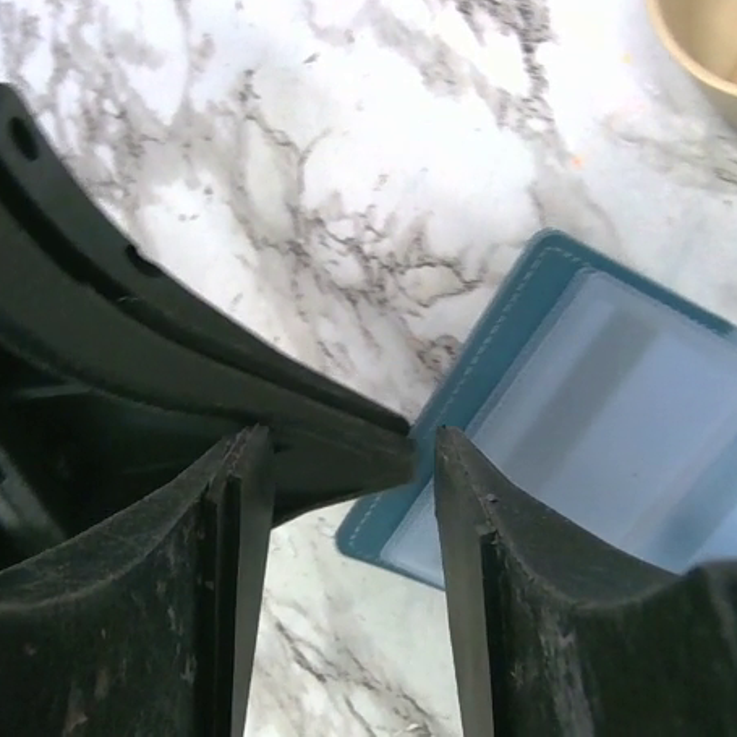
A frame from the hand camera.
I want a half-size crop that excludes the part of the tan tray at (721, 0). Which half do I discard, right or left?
Right.
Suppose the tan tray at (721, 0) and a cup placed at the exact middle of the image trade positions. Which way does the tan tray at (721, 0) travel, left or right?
Left.
